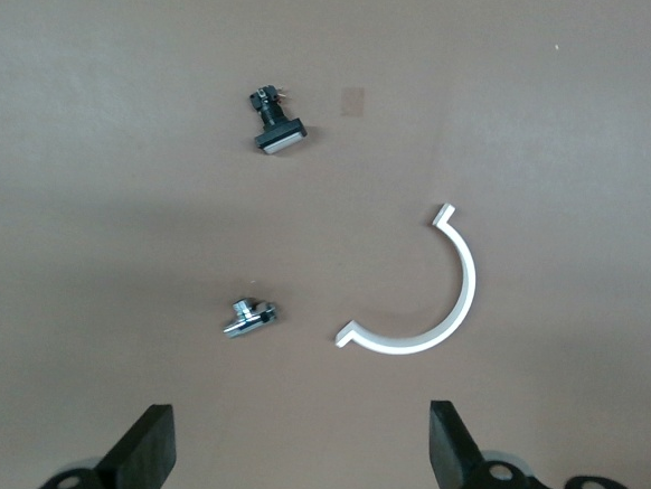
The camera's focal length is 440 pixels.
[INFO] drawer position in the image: not in the image
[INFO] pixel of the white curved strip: (454, 320)
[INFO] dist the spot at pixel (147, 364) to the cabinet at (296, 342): no cabinet visible
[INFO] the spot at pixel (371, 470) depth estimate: 0.52 m
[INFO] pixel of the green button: not in the image
